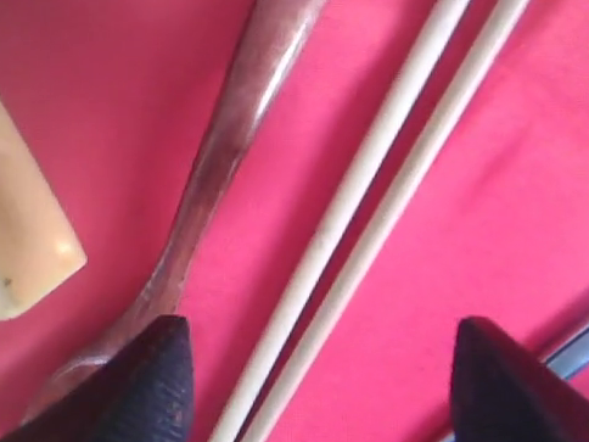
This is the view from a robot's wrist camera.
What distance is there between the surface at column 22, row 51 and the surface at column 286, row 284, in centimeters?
8.8 cm
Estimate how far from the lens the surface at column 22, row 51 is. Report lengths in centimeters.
14.9 cm
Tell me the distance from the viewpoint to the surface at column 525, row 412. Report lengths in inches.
3.3 in
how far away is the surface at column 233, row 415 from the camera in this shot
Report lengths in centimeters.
17.4 cm
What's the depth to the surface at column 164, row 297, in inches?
6.3 in
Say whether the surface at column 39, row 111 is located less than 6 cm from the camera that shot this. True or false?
false
